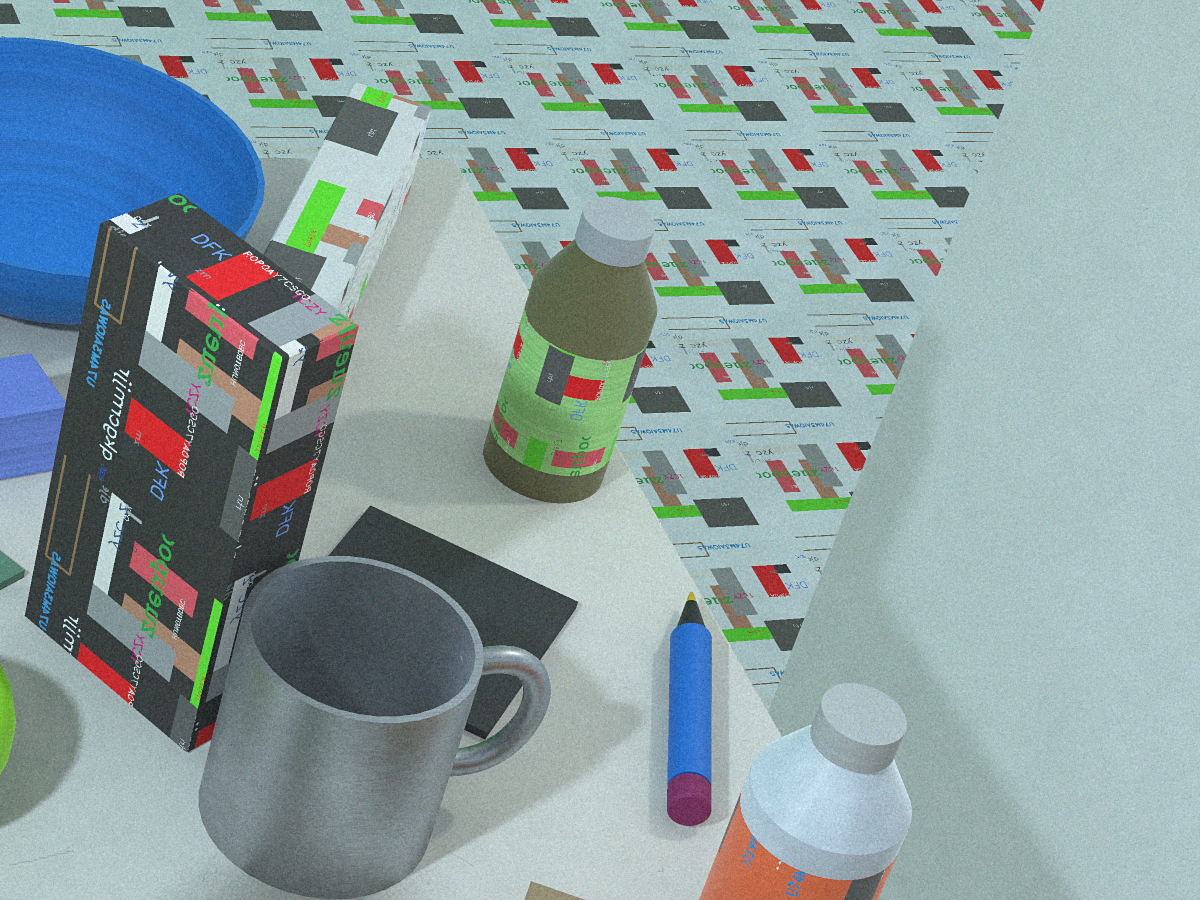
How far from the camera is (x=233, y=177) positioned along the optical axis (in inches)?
53.55

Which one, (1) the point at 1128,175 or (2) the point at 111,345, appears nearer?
(2) the point at 111,345

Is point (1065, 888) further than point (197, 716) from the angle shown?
Yes

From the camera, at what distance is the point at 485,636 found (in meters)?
1.222

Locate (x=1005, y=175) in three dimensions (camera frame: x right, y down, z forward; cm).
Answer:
(21.0, -14.2, 162.5)

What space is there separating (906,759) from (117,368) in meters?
0.760

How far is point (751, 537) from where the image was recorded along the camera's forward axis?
8.650 feet

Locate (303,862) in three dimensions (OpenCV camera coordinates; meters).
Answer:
(-0.103, 0.143, 1.085)

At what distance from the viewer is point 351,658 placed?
113.6 cm

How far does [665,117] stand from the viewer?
3147 millimetres

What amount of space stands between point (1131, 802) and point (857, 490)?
0.975 feet

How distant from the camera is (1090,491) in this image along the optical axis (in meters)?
1.566

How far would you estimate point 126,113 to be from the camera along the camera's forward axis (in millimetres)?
1390

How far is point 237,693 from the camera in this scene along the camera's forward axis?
3.514ft

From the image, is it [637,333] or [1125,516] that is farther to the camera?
[1125,516]

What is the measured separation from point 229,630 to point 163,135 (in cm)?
35.1

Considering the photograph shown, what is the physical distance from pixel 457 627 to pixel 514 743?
0.058 m

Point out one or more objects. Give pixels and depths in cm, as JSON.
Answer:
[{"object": "box", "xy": [182, 457], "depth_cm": 107.9}, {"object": "mug", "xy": [340, 770], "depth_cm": 105.8}]
